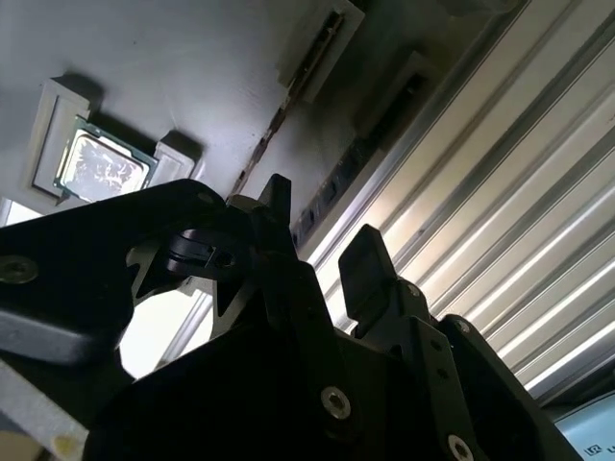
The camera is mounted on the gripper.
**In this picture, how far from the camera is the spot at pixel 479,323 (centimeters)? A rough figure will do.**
Around 23 cm

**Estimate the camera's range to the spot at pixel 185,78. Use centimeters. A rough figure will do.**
Around 16 cm

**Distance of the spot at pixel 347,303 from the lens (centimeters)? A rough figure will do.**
Around 14 cm

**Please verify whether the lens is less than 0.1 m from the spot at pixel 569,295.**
No

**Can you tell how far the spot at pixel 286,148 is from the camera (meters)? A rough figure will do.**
Around 0.17 m

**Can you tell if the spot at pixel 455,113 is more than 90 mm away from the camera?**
Yes

